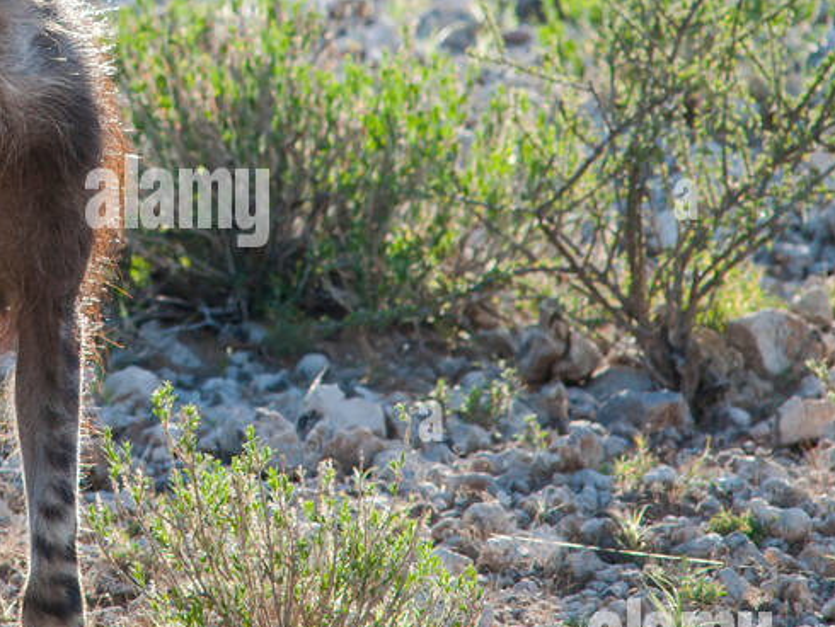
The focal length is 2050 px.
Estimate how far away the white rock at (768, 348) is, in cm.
670.3
